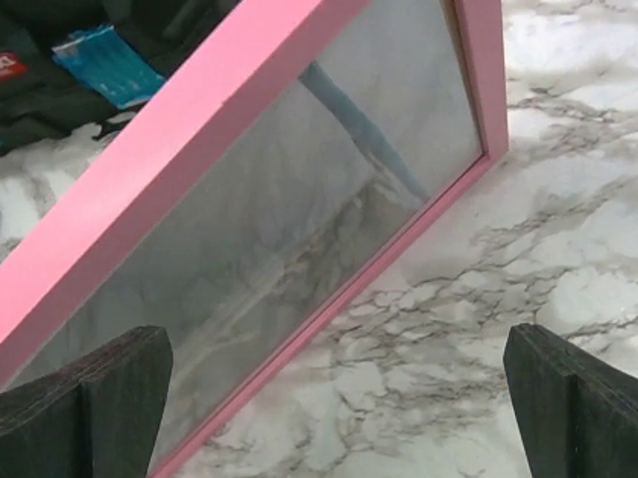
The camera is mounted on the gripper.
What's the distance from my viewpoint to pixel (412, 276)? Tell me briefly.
Pixel (412, 276) sits 48.9 cm from the camera.

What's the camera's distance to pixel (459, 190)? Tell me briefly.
Pixel (459, 190) has a depth from the camera of 47.1 cm.

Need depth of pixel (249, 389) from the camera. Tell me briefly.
The camera is separated from pixel (249, 389) by 50.0 cm.

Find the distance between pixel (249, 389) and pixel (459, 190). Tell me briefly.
Between pixel (249, 389) and pixel (459, 190), the distance is 23.8 cm.

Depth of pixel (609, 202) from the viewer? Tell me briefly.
The camera is separated from pixel (609, 202) by 43.8 cm.

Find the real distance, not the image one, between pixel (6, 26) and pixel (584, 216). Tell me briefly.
distance from pixel (6, 26) to pixel (584, 216) is roughly 48.3 cm

